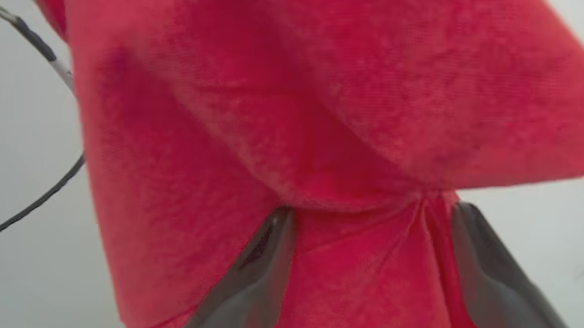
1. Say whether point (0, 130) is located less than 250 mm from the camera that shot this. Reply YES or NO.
NO
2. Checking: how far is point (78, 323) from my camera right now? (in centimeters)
63.1 cm
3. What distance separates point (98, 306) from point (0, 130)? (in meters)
0.288 m
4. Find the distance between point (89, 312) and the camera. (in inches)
25.1 in
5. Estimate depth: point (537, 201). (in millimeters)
503 mm
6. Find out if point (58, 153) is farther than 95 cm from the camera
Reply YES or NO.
NO
